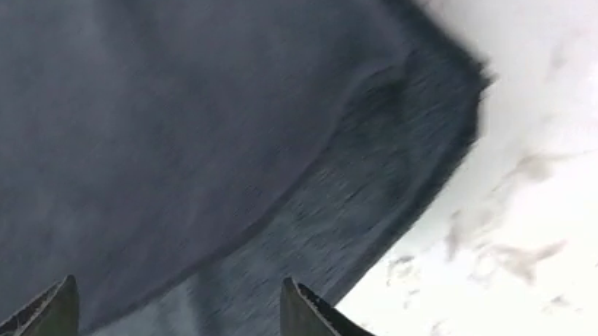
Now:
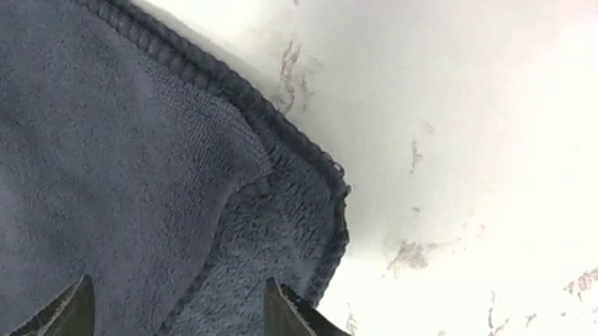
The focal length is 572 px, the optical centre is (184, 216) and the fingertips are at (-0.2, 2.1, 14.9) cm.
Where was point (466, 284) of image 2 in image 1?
[588, 200]
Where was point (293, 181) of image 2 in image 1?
[425, 76]
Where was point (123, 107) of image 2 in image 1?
out of view
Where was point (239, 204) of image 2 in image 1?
[363, 95]
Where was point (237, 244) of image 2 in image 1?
[348, 144]
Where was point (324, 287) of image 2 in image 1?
[438, 188]
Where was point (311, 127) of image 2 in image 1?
[449, 23]
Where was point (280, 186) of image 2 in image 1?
[410, 79]
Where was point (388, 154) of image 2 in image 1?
[528, 56]
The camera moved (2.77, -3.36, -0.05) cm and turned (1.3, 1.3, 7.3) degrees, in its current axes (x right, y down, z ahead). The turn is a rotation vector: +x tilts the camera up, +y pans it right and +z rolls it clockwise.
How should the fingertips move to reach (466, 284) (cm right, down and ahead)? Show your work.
Match in image 1: (588, 200)
Lens distortion: small
With the camera's turn undone = (588, 200) rotated by (-1.3, -1.3, -7.3) degrees = (564, 164)
Disparity in y = 164 − 284 = -120 px
Pixels from centre = 164 − 216 = -52 px
Depth = (focal length × move down − pixels from centre × move ahead) / disparity = (572 × (-3.36) − (-52) × (-0.05)) / (-120) = (-1921.92 − 2.6) / (-120) = -1924.52 / (-120) = 16.0 cm
Right of the camera = (x − centre x) × depth / focal length = (466 − 184) × 16.0 / 572 = 7.9 cm
Down from the camera = (y − centre y) × depth / focal length = (284 − 216) × 16.0 / 572 = 1.9 cm
From the fingertips = (right, down, depth) − fingertips = (7.9, 1.9, 16.0) − (-0.2, 2.1, 14.9) = (8.1, -0.2, 1.1) cm
Would the fingertips close on that exact spot? no
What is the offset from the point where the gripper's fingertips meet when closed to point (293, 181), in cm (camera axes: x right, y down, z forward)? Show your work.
Match in image 1: (425, 76)
Lens distortion: small
With the camera's turn undone = (425, 76) rotated by (-1.3, -1.3, -7.3) degrees = (390, 63)
Disparity in y = 63 − 181 = -118 px
Pixels from centre = 63 − 216 = -153 px
Depth = (focal length × move down − pixels from centre × move ahead) / disparity = (572 × (-3.36) − (-153) × (-0.05)) / (-118) = (-1921.92 − 7.65) / (-118) = -1929.57 / (-118) = 16.4 cm
Right of the camera = (x − centre x) × depth / focal length = (293 − 184) × 16.4 / 572 = 3.1 cm
Down from the camera = (y − centre y) × depth / focal length = (181 − 216) × 16.4 / 572 = -1.0 cm
From the fingertips = (right, down, depth) − fingertips = (3.1, -1.0, 16.4) − (-0.2, 2.1, 14.9) = (3.3, -3.1, 1.5) cm
Would the fingertips close on that exact spot? no
